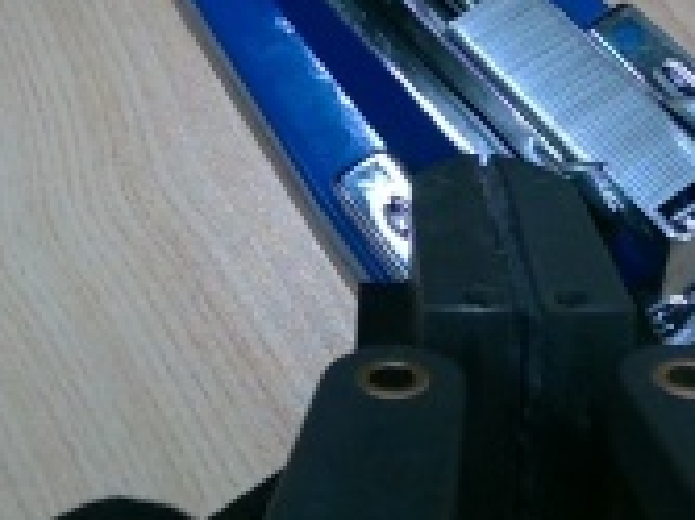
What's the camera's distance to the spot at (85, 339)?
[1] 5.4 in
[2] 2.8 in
1
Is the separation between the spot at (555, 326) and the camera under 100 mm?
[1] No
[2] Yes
2
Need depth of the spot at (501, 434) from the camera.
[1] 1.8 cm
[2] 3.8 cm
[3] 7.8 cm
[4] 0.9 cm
3
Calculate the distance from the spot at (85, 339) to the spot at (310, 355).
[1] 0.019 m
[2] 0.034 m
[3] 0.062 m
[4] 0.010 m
2
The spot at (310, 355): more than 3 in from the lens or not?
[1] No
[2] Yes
2
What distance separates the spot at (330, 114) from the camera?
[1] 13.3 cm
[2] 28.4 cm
1
